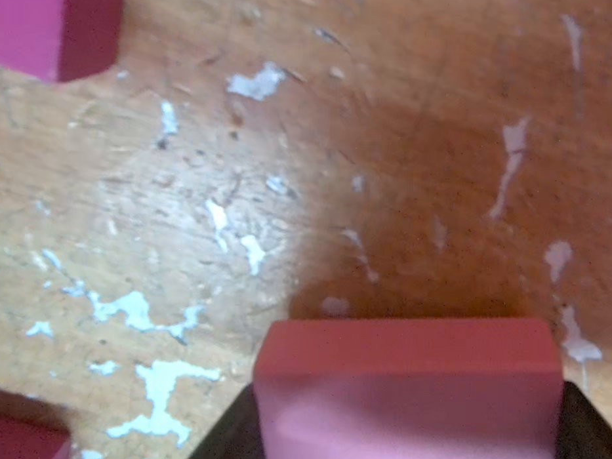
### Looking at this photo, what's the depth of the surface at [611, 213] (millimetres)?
86mm

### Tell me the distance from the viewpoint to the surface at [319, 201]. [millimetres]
100mm

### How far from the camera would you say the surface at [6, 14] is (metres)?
0.081m

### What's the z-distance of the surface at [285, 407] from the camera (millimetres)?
96mm

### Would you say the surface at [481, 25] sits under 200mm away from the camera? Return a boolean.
true

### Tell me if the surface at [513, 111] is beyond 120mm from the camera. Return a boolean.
false

